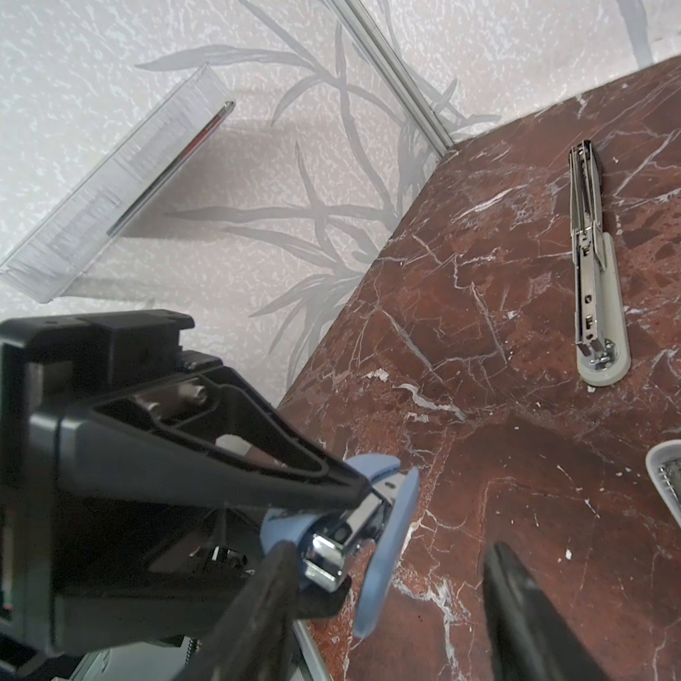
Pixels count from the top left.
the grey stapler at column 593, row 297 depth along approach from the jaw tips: 23.4 centimeters
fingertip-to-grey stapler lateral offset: 17.3 centimeters right
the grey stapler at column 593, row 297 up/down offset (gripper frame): 3.1 centimeters down
